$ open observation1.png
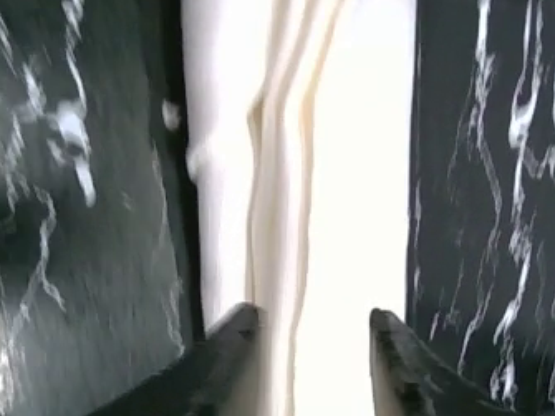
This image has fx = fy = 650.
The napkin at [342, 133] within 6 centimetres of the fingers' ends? No.
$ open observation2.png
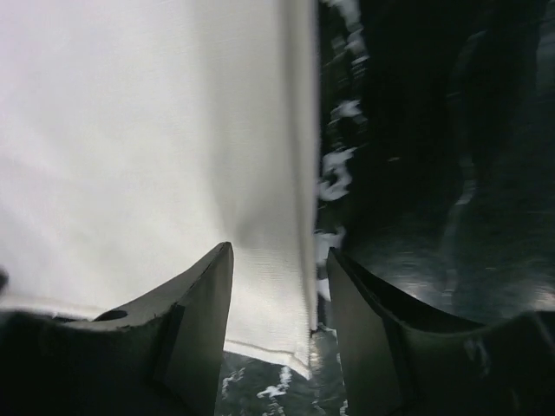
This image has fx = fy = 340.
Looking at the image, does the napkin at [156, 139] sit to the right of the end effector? No.
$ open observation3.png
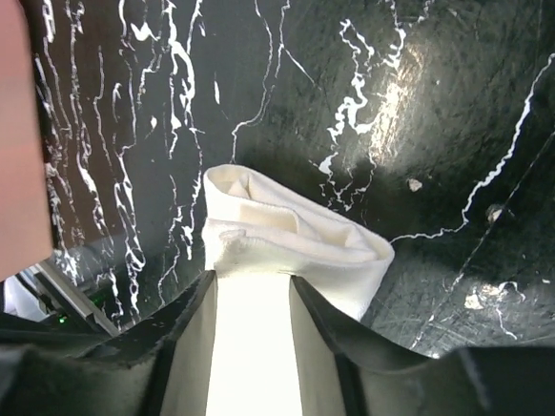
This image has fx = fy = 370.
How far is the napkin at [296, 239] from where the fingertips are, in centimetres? 2.6
